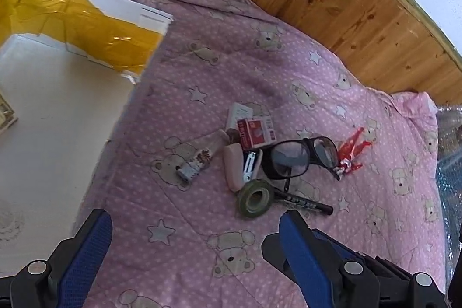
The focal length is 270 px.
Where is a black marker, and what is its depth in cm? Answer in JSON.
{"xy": [305, 202], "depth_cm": 33.6}
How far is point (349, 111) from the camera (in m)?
0.450
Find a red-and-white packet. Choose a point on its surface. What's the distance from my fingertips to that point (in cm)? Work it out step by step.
Where the fingertips would meet: at (194, 210), depth ≈ 13.1 cm
Red-and-white packet: at (254, 129), depth ≈ 32.2 cm
Forward = object depth - fingertip depth = 32.2 - 13.1 = 19.1 cm
Right of the fingertips ≈ 7.3 cm
Down from the fingertips ≈ -4.8 cm
Total distance = √(forward² + right² + down²) = √(19.1² + 7.3² + (-4.8)²) = 21.0 cm
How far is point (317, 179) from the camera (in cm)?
37.2
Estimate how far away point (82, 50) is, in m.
0.318
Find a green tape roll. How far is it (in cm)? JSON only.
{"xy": [255, 198], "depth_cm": 31.6}
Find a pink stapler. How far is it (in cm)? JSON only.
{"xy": [235, 166], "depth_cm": 31.7}
